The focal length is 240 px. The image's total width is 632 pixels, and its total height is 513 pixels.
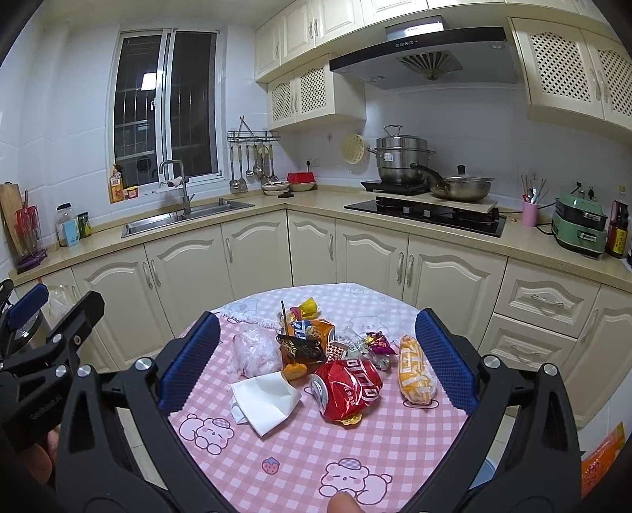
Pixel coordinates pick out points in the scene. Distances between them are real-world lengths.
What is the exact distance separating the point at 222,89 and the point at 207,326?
204.6 cm

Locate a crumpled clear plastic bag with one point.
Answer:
(254,349)

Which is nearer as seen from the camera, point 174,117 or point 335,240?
point 335,240

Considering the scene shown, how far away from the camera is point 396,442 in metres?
0.225

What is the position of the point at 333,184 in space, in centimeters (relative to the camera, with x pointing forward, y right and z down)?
(194.1, 12.4, -47.7)

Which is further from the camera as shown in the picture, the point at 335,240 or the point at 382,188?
the point at 335,240

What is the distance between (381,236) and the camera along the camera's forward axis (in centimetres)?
102.4

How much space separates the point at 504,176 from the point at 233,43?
2.173 meters

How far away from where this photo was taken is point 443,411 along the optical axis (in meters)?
0.256

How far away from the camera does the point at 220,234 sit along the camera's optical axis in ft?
4.047

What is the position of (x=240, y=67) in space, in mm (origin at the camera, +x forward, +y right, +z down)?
(1550, -637, -1448)

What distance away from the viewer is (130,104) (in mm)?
1160

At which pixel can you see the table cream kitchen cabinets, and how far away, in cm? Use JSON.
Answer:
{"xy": [189, 272], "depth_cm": 114.7}

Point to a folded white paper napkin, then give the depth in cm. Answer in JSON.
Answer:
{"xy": [264, 400], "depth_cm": 28.7}

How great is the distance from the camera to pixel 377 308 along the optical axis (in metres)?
0.533

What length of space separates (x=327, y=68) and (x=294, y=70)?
14.00 inches

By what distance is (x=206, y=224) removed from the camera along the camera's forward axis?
3.843 ft

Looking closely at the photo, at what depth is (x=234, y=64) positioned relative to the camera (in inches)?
59.23

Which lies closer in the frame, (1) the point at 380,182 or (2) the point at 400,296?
(2) the point at 400,296

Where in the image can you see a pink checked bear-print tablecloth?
(300, 453)

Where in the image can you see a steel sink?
(182,216)

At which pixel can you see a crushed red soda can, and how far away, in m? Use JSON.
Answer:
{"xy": [348, 388], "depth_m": 0.286}

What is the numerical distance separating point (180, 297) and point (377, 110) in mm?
1668
